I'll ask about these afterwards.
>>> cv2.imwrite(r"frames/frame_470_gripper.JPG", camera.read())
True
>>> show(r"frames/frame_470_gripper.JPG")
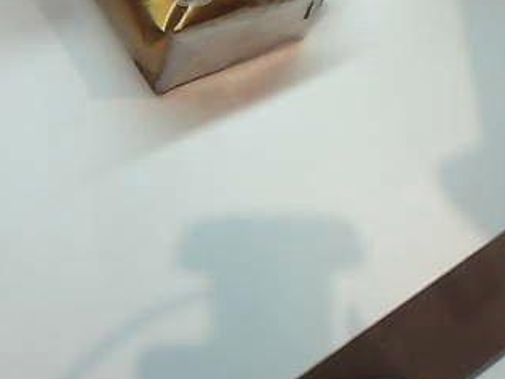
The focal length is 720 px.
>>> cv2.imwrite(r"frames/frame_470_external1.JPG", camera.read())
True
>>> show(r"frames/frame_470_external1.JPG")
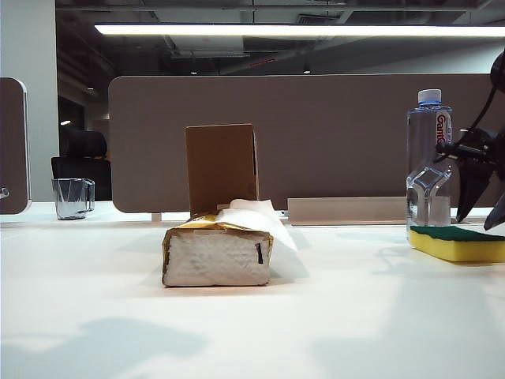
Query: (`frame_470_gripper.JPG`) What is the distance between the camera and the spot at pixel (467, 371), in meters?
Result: 0.401 m
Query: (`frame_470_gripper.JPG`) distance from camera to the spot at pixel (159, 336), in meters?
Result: 0.360 m
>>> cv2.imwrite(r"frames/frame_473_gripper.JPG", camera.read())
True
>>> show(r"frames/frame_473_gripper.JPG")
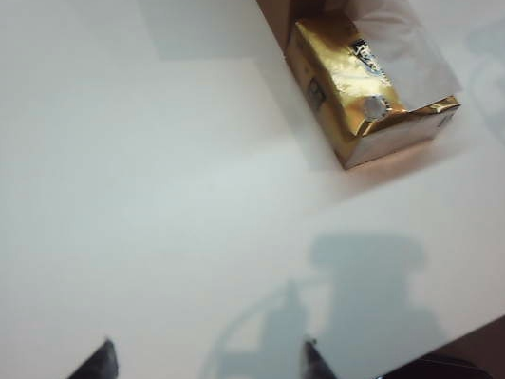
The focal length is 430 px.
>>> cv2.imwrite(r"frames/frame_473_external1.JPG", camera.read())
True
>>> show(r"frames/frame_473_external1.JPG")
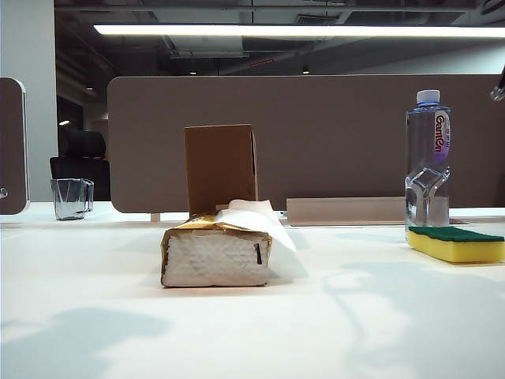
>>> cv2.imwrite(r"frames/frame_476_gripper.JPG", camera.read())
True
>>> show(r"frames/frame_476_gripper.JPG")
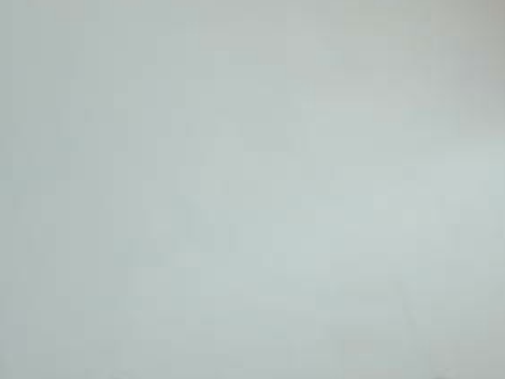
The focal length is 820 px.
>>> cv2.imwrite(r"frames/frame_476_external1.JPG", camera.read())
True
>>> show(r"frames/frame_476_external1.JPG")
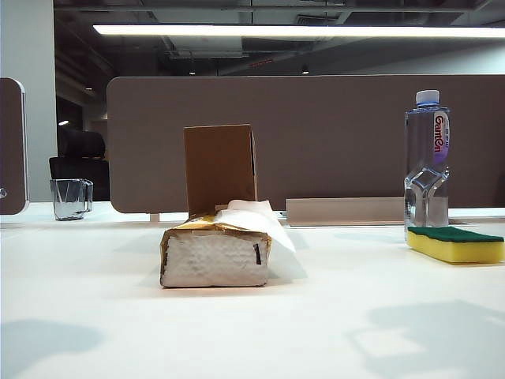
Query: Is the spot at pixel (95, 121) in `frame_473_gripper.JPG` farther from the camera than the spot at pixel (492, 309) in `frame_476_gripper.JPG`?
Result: yep
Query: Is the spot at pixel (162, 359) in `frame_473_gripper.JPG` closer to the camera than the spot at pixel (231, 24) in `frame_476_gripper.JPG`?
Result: yep
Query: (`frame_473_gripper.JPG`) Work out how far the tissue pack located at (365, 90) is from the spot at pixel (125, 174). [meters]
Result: 0.226 m
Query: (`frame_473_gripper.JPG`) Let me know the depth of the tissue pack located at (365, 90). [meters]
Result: 0.364 m
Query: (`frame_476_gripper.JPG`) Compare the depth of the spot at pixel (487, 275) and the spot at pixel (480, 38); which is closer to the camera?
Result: the spot at pixel (487, 275)
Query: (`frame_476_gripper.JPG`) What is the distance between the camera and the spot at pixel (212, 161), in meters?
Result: 0.388 m
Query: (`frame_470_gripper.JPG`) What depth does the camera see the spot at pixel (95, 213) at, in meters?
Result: 0.374 m
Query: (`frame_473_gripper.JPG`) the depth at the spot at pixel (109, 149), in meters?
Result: 0.406 m
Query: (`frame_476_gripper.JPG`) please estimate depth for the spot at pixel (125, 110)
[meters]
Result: 0.415 m
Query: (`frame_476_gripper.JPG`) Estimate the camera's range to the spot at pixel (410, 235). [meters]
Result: 0.347 m
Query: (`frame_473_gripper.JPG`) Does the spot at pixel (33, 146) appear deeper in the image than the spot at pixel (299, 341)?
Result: yep
